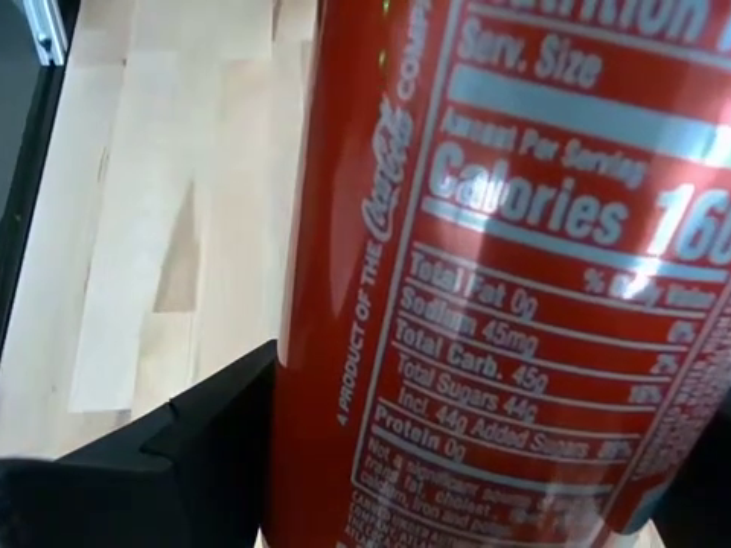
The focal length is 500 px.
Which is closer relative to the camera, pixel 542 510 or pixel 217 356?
pixel 542 510

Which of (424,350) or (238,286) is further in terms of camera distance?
(238,286)

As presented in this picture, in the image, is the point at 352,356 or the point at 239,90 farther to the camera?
the point at 239,90

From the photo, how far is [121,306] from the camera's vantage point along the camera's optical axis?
1.289ft

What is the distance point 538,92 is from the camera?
0.047m

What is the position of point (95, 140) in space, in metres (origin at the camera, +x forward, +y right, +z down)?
(0.453, -0.236, -0.117)

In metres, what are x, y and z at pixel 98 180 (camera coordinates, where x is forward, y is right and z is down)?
(0.437, -0.225, -0.079)

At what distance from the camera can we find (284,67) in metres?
0.482

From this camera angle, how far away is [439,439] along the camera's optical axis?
0.059 meters

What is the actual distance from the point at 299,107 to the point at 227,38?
11.3 cm

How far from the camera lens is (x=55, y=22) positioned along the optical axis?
48.0 cm

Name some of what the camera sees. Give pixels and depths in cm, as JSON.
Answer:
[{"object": "red can", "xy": [553, 259], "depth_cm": 5.0}]

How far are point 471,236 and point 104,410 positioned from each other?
379 millimetres

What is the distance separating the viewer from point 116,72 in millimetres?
483

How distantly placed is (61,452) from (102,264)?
140 mm

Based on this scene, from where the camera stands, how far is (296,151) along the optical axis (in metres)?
0.445

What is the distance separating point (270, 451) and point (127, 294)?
1.163ft

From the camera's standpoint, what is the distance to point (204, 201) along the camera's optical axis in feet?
1.400
